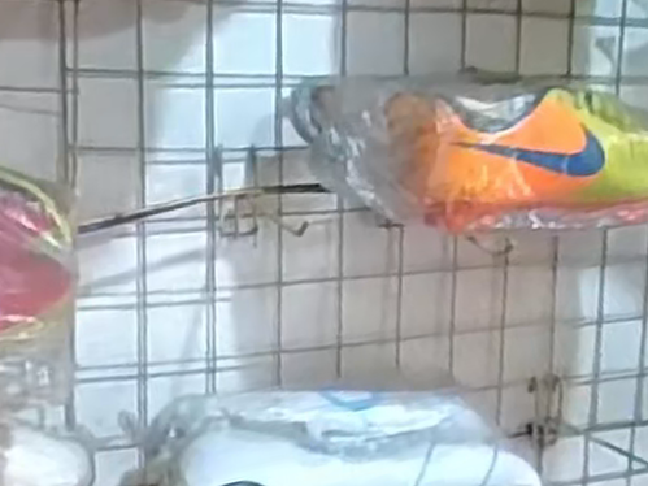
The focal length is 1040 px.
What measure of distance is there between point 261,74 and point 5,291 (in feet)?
0.895

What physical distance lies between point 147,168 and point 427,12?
0.242 meters

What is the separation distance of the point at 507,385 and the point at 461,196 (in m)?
0.293

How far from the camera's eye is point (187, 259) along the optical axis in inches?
30.04

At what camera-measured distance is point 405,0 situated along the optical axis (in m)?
0.779

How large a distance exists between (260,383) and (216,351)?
0.043 metres

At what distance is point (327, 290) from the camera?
2.650 feet

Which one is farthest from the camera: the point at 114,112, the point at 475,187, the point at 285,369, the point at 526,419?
the point at 526,419

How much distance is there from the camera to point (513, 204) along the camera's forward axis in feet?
2.147

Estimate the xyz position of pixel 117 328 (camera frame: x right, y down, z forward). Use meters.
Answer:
(-0.145, 0.060, 0.756)

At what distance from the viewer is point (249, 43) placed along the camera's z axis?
74.7 cm

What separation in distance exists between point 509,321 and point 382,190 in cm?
26.4

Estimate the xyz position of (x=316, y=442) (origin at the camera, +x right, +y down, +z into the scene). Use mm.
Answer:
(-4, 133, 699)

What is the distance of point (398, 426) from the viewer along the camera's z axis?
2.368 ft

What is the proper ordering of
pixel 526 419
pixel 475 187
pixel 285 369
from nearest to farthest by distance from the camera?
pixel 475 187
pixel 285 369
pixel 526 419

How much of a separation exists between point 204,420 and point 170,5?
28.2 cm

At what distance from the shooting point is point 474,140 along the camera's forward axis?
0.637 metres

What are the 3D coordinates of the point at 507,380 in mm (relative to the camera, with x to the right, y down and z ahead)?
(157, 117, 880)

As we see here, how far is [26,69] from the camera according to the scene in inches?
27.40

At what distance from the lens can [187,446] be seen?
2.269ft

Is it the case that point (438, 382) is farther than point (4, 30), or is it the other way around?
point (438, 382)

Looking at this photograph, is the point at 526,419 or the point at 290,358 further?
the point at 526,419
